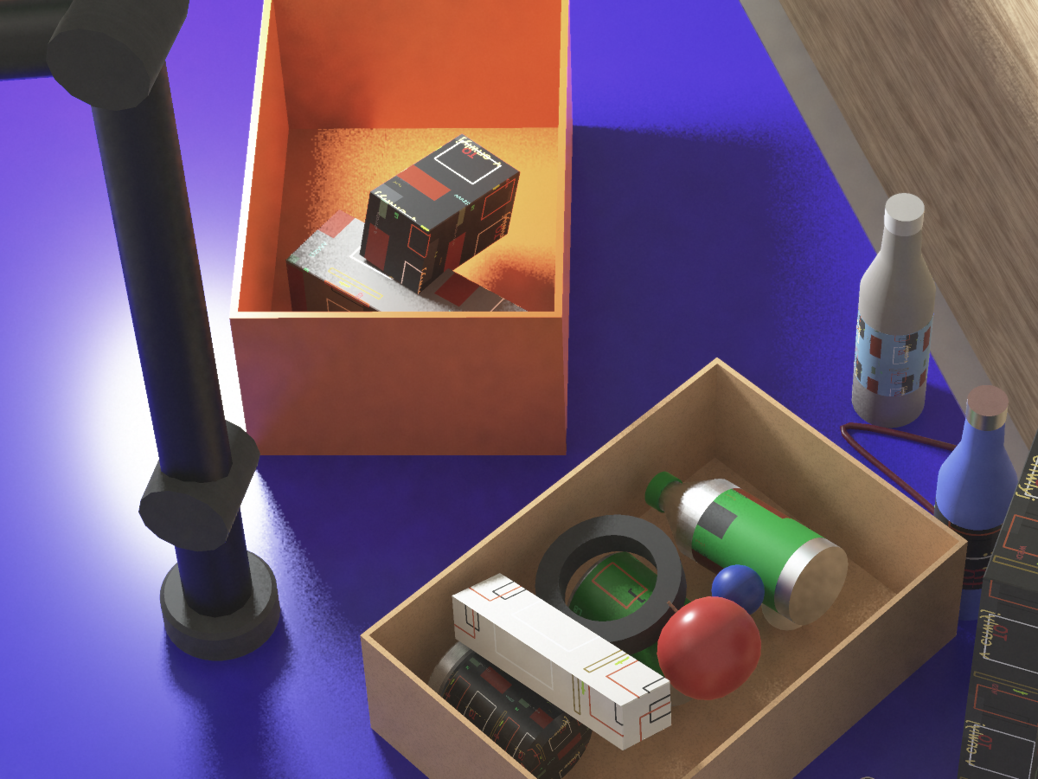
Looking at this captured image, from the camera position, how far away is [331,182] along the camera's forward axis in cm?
284.9

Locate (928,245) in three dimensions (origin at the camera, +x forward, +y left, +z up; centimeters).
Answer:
(373.7, -47.3, 16.6)

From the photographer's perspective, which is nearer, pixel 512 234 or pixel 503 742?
pixel 503 742

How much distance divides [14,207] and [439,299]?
431 millimetres

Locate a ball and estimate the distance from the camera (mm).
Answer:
(740, 587), 2416 mm

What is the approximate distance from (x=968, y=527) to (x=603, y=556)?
30.5 cm

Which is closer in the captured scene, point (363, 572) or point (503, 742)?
point (503, 742)

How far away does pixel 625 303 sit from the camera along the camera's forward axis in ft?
9.022

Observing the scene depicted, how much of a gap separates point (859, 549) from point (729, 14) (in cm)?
64.4

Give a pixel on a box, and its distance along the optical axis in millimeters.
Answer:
[562, 661], 2330 millimeters

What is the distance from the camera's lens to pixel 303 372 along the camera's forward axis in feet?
8.442

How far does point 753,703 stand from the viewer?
2477 mm

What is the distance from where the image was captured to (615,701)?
7.488 feet

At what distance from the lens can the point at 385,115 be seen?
2878mm

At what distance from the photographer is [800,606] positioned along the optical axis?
8.014ft

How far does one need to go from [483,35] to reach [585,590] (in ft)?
1.880

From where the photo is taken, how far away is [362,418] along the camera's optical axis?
102.95 inches

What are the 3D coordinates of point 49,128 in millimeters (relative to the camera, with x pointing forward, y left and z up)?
(2908, 422, 235)

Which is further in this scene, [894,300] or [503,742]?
[894,300]
